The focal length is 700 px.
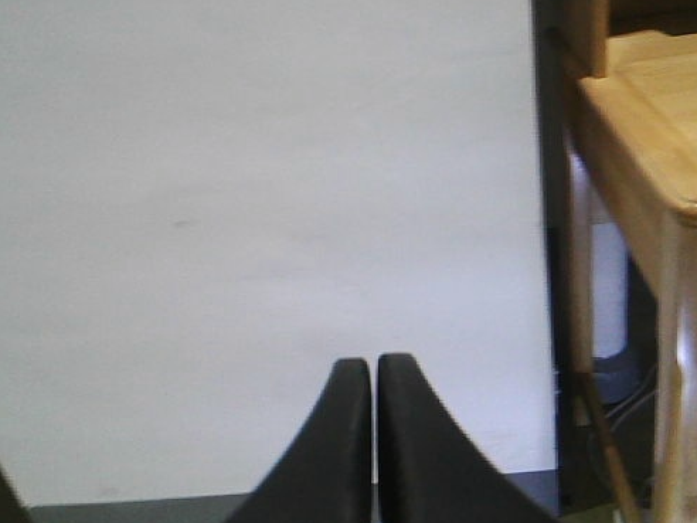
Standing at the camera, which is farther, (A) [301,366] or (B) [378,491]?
(A) [301,366]

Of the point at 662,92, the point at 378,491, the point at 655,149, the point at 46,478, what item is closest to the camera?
the point at 378,491

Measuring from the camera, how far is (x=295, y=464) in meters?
0.085

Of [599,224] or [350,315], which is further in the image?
[599,224]

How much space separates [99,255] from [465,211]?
478mm

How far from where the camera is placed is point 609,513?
1.170 m

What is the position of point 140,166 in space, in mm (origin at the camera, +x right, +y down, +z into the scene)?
(-251, -116, 857)

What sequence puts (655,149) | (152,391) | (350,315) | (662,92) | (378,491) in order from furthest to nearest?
(152,391)
(350,315)
(662,92)
(655,149)
(378,491)

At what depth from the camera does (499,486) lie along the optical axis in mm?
79

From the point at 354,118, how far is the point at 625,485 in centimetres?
68.1

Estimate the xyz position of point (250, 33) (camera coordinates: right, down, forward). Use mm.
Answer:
(-107, -249, 759)

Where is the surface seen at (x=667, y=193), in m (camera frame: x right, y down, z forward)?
(0.253, -0.054, 0.550)

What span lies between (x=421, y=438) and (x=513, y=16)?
28.34 inches

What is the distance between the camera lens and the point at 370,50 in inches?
29.98

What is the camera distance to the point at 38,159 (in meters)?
0.859

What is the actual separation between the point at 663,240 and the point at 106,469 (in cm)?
93.6

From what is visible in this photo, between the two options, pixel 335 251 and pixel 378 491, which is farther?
pixel 335 251

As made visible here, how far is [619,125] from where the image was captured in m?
0.667

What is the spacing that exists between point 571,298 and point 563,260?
7.6cm

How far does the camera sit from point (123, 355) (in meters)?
1.024

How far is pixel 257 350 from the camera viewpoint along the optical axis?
100.5 cm

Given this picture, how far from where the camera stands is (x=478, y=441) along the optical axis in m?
1.084

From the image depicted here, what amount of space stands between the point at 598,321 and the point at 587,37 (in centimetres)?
62.0
